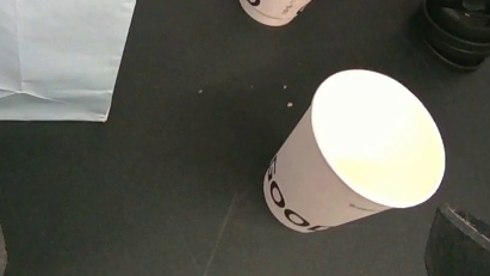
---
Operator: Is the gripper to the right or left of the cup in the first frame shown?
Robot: left
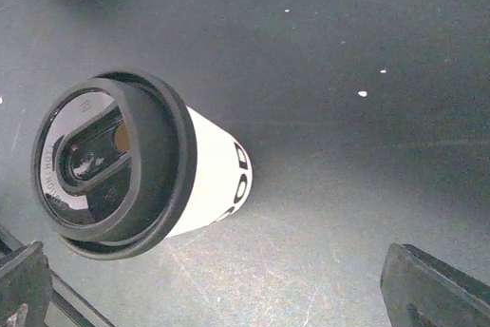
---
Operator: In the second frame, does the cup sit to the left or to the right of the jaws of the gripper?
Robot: left
